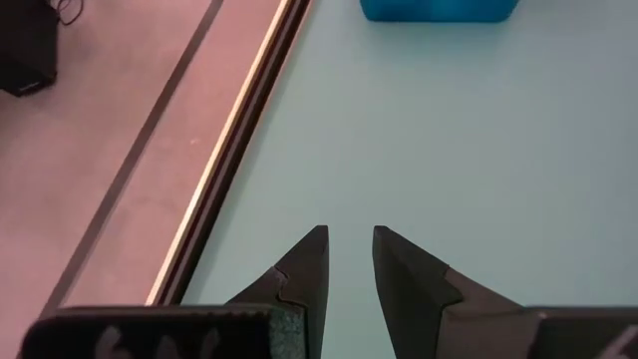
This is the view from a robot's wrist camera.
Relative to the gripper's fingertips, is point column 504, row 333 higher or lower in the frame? Lower.
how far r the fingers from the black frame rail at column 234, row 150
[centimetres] Around 28.5 centimetres.
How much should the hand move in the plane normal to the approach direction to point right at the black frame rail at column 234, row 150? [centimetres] 11.0 centimetres to the left, then 3.5 centimetres down.
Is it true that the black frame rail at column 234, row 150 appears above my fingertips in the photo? Yes.
